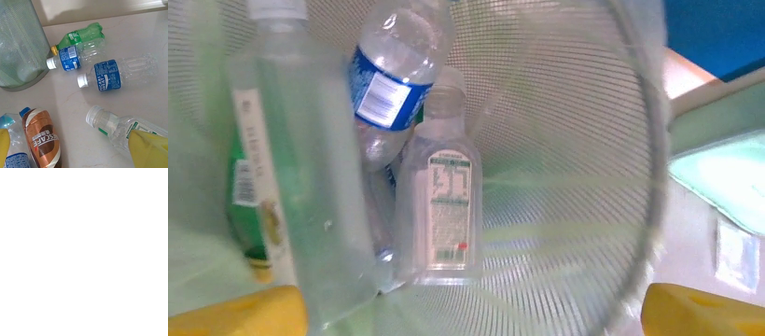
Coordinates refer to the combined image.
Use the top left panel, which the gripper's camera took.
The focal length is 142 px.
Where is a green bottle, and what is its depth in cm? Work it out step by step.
Pixel: (84, 34)
Endpoints: (61, 40), (102, 29)
Apparent size = √((102 - 61)² + (40 - 29)²) = 42 px
Actual size ≈ 12.2 cm
Distance from the camera = focal length × actual size / apparent size = 142 × 12.2 / 42 = 41.2 cm
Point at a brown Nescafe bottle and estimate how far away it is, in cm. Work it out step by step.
Pixel: (42, 138)
Endpoints: (27, 144), (57, 136)
Apparent size = √((57 - 27)² + (144 - 136)²) = 31 px
Actual size ≈ 5.5 cm
Distance from the camera = focal length × actual size / apparent size = 142 × 5.5 / 31 = 25.2 cm
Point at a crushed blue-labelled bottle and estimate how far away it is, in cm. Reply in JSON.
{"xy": [12, 151], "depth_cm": 30.9}
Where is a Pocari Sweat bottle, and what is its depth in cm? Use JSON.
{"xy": [114, 73], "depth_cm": 28.1}
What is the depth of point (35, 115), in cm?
27.3
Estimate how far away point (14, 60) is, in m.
0.338
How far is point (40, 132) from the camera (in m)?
0.253
